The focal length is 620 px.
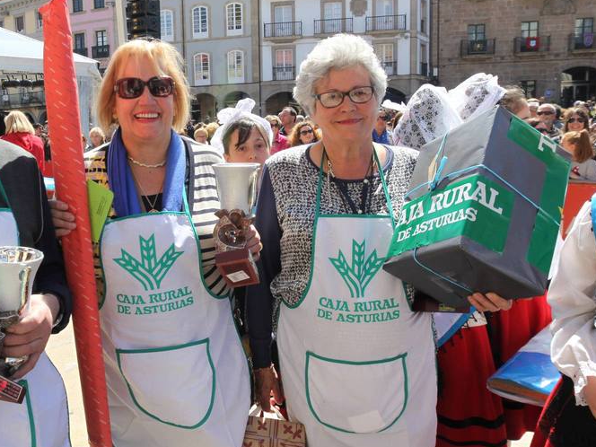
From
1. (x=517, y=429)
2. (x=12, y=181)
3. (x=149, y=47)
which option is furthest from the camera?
(x=517, y=429)

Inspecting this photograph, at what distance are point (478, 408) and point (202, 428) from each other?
3.45 ft

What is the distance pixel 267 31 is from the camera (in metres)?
32.2

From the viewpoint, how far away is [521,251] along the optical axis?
1.66 m

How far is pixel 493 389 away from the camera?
225 centimetres

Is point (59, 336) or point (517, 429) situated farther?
point (59, 336)

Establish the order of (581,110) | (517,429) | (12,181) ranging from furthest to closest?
(581,110) > (517,429) > (12,181)

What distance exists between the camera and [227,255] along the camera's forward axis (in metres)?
1.82

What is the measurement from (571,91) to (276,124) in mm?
23962

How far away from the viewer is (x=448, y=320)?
2369 mm

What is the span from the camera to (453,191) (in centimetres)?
168

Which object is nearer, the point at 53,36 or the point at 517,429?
the point at 53,36

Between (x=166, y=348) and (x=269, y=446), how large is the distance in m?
0.48

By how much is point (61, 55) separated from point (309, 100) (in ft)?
2.70

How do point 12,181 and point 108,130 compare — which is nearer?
point 12,181

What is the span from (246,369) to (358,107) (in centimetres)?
97

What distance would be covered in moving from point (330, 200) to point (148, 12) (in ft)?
26.5

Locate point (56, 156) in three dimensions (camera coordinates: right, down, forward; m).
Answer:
(-0.76, -0.21, 1.84)

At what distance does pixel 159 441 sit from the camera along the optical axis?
2054 mm

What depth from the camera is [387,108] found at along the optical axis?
241 inches

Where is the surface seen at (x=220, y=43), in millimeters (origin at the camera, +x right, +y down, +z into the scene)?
(-4235, -9656, 32570)

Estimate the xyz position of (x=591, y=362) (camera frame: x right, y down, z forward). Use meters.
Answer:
(0.76, 0.37, 1.78)

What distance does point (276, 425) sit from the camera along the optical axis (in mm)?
2106
